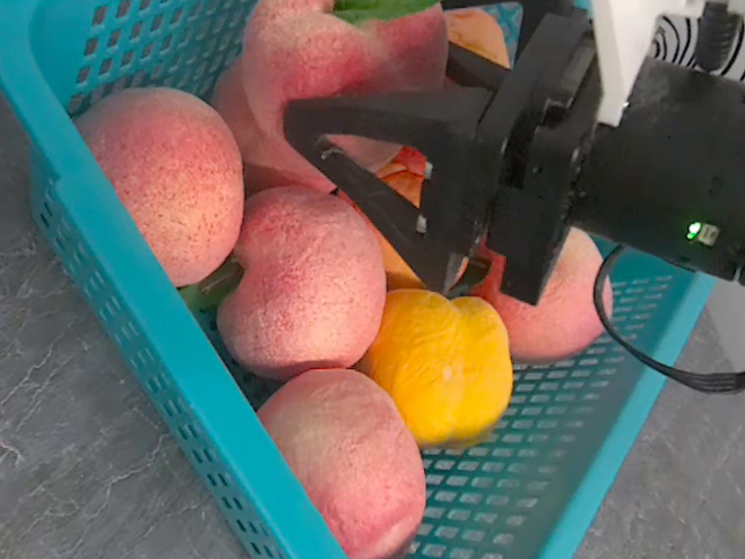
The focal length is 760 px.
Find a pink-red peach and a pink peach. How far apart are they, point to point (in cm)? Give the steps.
Pink-red peach: pixel (341, 437), depth ≈ 27.7 cm
Pink peach: pixel (161, 139), depth ≈ 27.3 cm
Difference in the image plane ≈ 12.0 cm
Depth difference = 27.7 - 27.3 = 0.4 cm
Distance = √(difference in the image plane² + depth difference²) = √(12.0² + 0.4²) = 12.0 cm
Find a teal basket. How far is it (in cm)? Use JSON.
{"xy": [115, 13], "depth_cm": 26.5}
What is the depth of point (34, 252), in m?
0.312
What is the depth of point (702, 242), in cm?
22.9
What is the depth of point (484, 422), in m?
0.343
